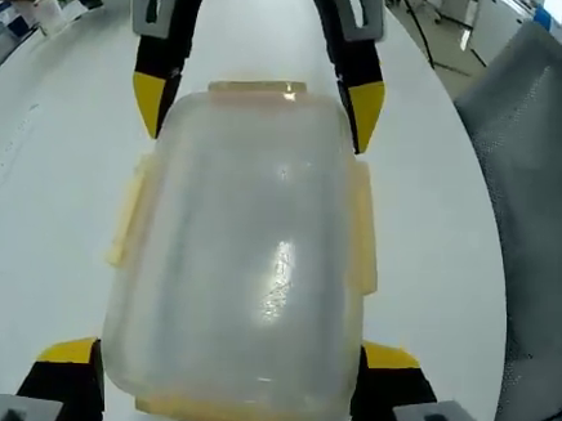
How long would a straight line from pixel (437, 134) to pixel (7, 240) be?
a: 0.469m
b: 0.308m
a
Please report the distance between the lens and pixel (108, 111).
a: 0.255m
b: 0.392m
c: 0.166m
a
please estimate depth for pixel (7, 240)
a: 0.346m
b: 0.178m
b
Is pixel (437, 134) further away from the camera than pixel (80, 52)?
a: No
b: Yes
a
